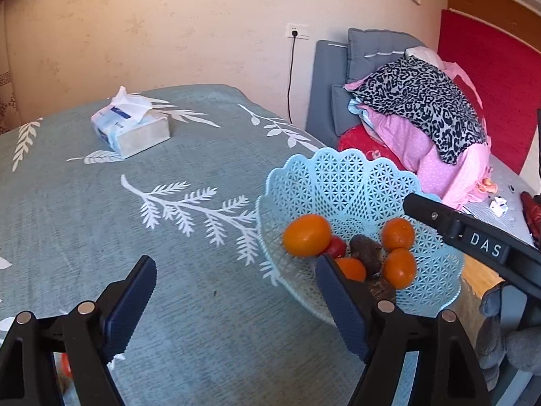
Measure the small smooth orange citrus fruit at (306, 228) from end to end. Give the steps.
True span: about 3.5 cm
Endpoints: (306, 214), (306, 256)
Span in the image = 256 - 214 = 42 px
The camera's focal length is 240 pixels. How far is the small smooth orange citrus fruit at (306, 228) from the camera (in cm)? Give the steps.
Distance from the camera = focal length * true span / span in the image = 240 * 3.5 / 42 = 20.0 cm
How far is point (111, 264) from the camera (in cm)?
20.4
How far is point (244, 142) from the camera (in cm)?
38.5
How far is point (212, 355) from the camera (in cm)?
15.0
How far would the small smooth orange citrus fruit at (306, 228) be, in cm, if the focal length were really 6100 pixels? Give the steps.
Distance from the camera = focal length * true span / span in the image = 6100 * 3.5 / 42 = 508.3 cm
